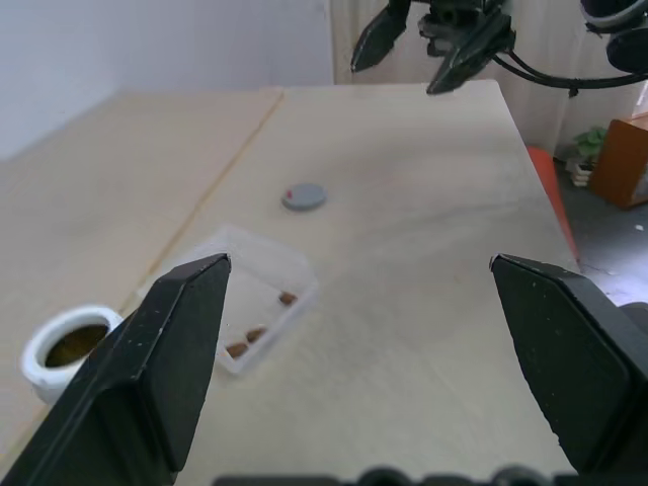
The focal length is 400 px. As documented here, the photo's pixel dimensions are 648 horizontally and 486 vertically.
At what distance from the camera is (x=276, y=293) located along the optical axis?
33.1 centimetres

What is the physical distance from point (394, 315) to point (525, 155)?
1.016ft

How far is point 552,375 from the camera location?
0.252 ft

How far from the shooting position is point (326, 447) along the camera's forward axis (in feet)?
0.766

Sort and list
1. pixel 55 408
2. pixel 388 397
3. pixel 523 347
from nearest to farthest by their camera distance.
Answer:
pixel 55 408, pixel 523 347, pixel 388 397

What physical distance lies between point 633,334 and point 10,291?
0.444 m

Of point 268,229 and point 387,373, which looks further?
point 268,229

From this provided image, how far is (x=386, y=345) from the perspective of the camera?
286mm

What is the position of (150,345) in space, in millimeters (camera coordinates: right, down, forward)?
(-27, 16, 62)

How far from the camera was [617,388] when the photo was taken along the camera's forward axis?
0.198ft

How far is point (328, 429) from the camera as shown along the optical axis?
0.241m

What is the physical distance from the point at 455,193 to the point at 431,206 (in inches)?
1.38

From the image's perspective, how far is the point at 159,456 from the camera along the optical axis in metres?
0.066

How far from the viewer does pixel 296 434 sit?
0.241 meters

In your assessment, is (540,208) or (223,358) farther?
(540,208)

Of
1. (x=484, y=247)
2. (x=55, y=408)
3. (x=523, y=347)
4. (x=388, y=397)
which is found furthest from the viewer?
(x=484, y=247)

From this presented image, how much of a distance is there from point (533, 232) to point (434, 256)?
10.0 centimetres

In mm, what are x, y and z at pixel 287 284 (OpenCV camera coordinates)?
(-32, 33, 339)

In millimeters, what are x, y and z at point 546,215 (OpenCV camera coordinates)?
(217, -29, 388)

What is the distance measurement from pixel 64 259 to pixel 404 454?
0.357 m

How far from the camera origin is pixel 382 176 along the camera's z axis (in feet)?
1.538

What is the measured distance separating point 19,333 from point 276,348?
212 mm

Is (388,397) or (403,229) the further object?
(403,229)
